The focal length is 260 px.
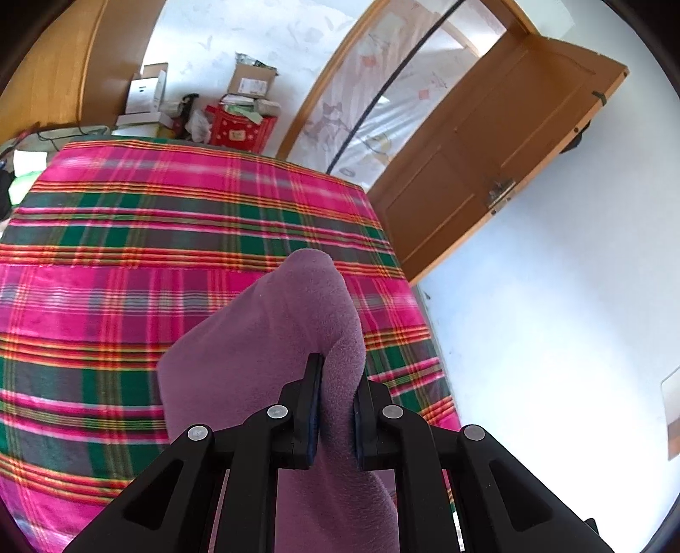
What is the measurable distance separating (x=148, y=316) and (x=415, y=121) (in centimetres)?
197.7

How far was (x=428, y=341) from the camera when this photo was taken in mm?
458

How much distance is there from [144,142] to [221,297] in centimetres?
39.8

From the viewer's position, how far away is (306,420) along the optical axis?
0.260 feet

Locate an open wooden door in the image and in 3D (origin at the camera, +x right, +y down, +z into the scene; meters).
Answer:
(502,144), at (0.764, -0.691, 0.905)

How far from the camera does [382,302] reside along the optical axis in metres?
0.447

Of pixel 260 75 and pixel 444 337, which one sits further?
pixel 444 337

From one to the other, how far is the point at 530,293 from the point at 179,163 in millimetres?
1414

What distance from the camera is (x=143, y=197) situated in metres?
0.303

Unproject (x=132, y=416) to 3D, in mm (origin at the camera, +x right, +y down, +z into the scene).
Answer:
(-201, 121, 174)

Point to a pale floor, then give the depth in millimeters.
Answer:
[552,340], 907 millimeters

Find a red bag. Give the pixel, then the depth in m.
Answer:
(238, 132), 0.952 m

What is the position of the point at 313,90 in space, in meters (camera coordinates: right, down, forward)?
(-0.134, -1.047, 1.064)

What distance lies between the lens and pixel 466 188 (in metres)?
1.091

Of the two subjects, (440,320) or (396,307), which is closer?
(396,307)

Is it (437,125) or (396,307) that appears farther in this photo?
(437,125)

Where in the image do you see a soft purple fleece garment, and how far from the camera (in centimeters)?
[272, 340], 14.8 centimeters

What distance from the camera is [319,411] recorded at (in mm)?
96

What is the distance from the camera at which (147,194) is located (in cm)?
30.8

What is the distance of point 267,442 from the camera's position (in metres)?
0.065

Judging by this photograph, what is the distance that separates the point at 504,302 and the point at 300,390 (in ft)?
4.468
